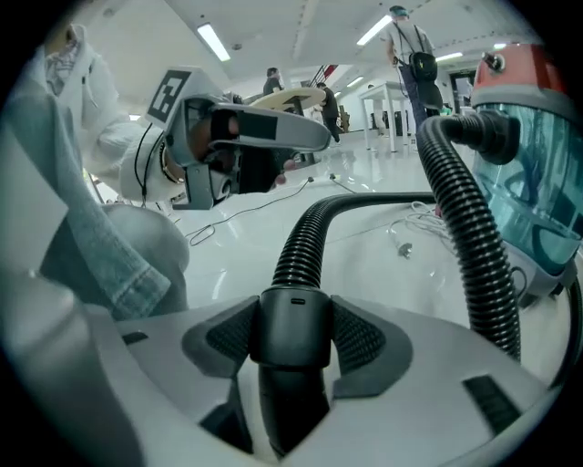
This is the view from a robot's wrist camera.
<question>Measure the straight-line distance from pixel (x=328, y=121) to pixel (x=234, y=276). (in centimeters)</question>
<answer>391.1</answer>
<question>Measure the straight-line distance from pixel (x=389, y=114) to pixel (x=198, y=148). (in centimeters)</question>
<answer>182.5</answer>
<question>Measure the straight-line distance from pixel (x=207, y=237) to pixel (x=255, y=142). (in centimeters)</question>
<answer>63.5</answer>
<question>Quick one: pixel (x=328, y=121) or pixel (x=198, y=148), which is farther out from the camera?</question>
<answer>pixel (x=328, y=121)</answer>
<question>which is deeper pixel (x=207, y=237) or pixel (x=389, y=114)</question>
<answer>pixel (x=389, y=114)</answer>
